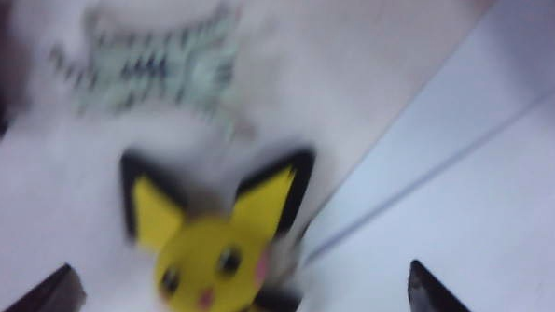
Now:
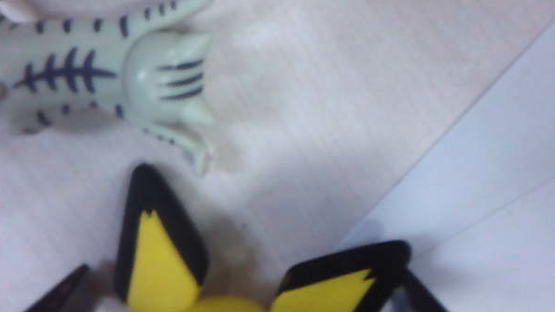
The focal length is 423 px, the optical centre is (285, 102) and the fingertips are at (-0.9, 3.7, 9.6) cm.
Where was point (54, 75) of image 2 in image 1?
[140, 72]
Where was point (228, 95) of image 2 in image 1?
[248, 88]
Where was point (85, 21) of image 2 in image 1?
[160, 36]
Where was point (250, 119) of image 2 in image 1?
[262, 104]
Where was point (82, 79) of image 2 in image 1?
[158, 76]
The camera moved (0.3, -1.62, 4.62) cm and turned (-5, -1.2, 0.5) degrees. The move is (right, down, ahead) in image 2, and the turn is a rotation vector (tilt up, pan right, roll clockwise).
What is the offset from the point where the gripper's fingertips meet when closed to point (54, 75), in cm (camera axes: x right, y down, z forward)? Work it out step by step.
Same point in image 1: (140, 72)
Lens distortion: small
Without the rotation = (140, 72) rotated by (5, 1.2, -0.5) degrees = (148, 36)
Shift in x = 148 − 54 = 94 px
Pixels from centre = 148 − 285 = -137 px
Depth = (focal length × move right − pixels from centre × move ahead) ÷ shift = (423 × 0.3 − (-137) × 4.62) ÷ 94 = (126.9 − (-632.94)) ÷ 94 = 759.84 ÷ 94 = 8.1 cm
Right of the camera = (x − centre x) × depth ÷ focal length = (54 − 285) × 8.1 ÷ 423 = -4.4 cm
Down from the camera = (y − centre y) × depth ÷ focal length = (75 − 102) × 8.1 ÷ 423 = -0.5 cm
Offset = (right, down, depth) − fingertips = (-4.4, -0.5, 8.1) − (-0.9, 3.7, 9.6) = (-3.5, -4.2, -1.5) cm
Between the fingers? no
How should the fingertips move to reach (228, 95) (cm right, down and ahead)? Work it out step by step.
Same point in image 1: (248, 88)
Lens distortion: small
Without the rotation = (248, 88) rotated by (5, 1.2, -0.5) degrees = (256, 51)
Shift in y = 51 − 95 = -44 px
Pixels from centre = 51 − 102 = -51 px
Depth = (focal length × move down − pixels from centre × move ahead) ÷ shift = (423 × (-1.62) − (-51) × 4.62) ÷ (-44) = (-685.26 − (-235.62)) ÷ (-44) = -449.64 ÷ (-44) = 10.2 cm
Right of the camera = (x − centre x) × depth ÷ focal length = (228 − 285) × 10.2 ÷ 423 = -1.4 cm
Down from the camera = (y − centre y) × depth ÷ focal length = (95 − 102) × 10.2 ÷ 423 = -0.2 cm
Offset = (right, down, depth) − fingertips = (-1.4, -0.2, 10.2) − (-0.9, 3.7, 9.6) = (-0.5, -3.9, 0.6) cm
Between the fingers? no
